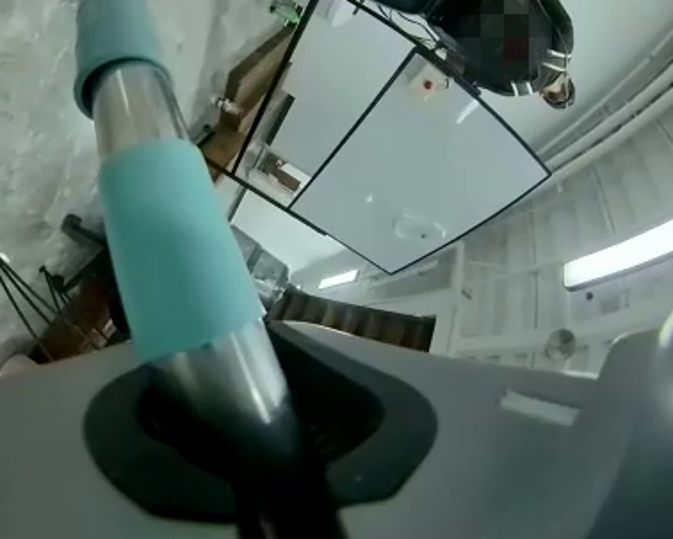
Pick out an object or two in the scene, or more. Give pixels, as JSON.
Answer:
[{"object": "person", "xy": [492, 29]}]

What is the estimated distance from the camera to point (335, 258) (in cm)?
475.0

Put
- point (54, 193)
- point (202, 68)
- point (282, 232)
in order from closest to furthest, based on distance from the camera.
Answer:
1. point (54, 193)
2. point (202, 68)
3. point (282, 232)

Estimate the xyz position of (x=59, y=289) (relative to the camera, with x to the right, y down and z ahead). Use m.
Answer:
(-1.173, 0.176, 0.804)

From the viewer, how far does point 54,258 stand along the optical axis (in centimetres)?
74.6

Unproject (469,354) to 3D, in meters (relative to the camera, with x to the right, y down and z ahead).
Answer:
(1.197, 0.787, 2.506)

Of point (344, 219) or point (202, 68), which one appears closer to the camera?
point (202, 68)

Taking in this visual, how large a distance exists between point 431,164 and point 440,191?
0.567 ft

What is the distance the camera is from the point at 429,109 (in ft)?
3.407

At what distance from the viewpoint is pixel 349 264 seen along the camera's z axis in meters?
4.697

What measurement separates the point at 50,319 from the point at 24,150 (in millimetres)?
1119

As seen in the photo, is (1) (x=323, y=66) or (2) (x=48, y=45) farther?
(1) (x=323, y=66)

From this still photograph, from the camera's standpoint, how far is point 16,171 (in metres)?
0.349

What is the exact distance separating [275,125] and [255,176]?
105.1cm

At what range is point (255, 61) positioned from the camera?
4.811 feet

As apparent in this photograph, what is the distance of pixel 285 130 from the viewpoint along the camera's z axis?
2800 millimetres

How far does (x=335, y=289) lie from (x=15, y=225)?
179.10 inches

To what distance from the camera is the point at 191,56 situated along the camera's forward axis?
0.813m
